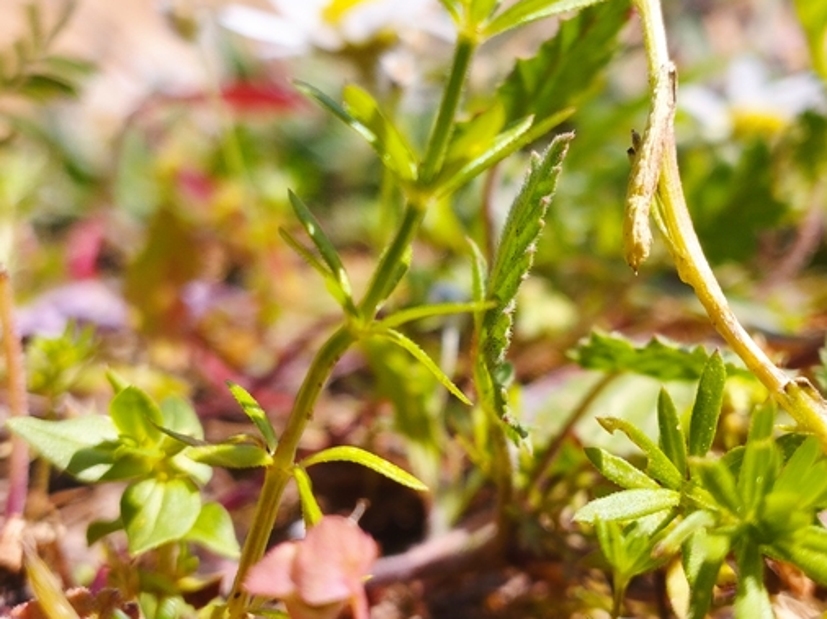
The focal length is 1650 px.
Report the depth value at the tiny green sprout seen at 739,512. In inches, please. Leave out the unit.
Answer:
4.0
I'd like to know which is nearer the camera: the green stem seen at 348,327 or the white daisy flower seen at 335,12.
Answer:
green stem
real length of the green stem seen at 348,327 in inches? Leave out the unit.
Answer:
1.5
